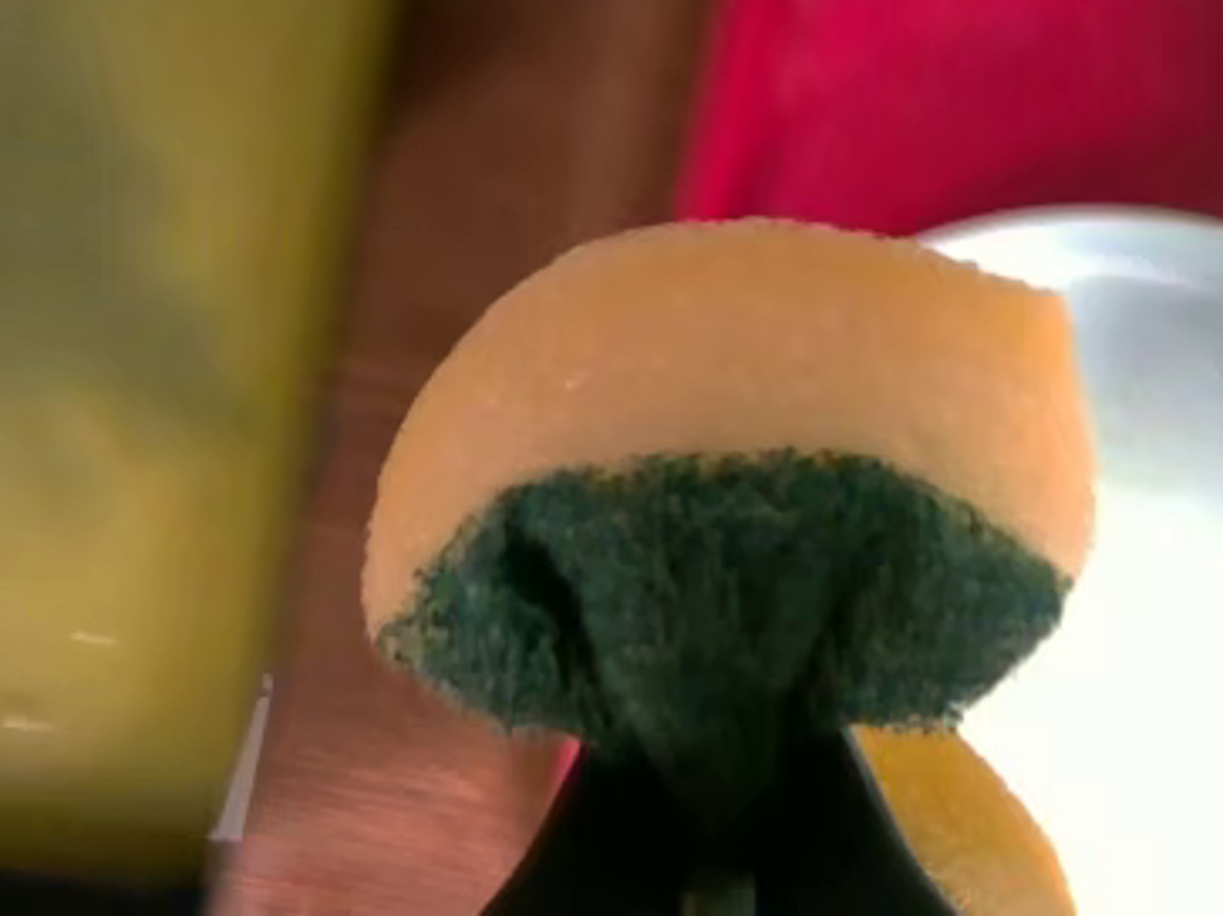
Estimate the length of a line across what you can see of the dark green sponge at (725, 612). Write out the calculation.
Real span ~ 2.3 cm
Edges: (655, 765), (800, 453)
Apparent span = sqrt((800 - 655)**2 + (765 - 453)**2) = 344 px
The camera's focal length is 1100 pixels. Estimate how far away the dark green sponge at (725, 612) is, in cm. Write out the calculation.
Distance = focal length * real span / apparent span = 1100 * 2.3 / 344 = 7.4 cm
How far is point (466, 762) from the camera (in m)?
0.238
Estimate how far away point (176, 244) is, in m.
0.223
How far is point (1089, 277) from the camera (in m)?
0.221
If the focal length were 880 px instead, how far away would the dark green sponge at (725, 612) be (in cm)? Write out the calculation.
Distance = focal length * real span / apparent span = 880 * 2.3 / 344 = 5.9 cm
